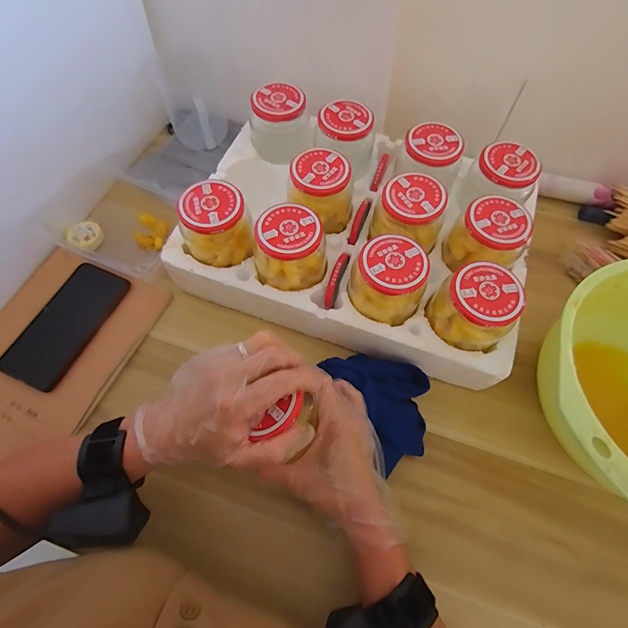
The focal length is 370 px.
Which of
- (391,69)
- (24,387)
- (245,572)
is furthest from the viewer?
(391,69)

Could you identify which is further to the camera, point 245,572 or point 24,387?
point 24,387

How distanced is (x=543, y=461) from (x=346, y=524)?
0.243m

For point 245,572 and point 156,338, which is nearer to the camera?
point 245,572

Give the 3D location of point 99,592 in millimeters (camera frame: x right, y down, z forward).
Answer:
(-135, 176, 238)

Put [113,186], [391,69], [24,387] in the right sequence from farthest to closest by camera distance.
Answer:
1. [113,186]
2. [391,69]
3. [24,387]

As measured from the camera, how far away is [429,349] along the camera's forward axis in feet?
1.284

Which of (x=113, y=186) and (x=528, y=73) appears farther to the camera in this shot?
(x=113, y=186)

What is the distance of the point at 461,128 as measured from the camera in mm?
536

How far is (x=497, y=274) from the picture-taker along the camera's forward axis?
36.6 centimetres

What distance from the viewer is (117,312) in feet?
1.581

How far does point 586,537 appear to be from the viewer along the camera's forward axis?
0.381 metres

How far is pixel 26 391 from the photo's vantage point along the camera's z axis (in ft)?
1.439

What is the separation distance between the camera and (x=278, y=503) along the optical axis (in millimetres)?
390

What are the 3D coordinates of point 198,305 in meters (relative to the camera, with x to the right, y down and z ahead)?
(-0.152, -0.011, 0.495)

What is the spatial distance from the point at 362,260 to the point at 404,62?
305 mm

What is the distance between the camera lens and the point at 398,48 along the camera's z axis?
472 millimetres

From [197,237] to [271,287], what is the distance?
4.08 inches

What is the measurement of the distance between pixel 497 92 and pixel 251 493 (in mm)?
600

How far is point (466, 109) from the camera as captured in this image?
522 millimetres

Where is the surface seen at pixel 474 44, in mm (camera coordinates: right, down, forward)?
(208, -349, 476)

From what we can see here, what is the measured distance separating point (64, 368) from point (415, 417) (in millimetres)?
412

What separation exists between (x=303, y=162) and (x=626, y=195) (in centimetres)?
46.7
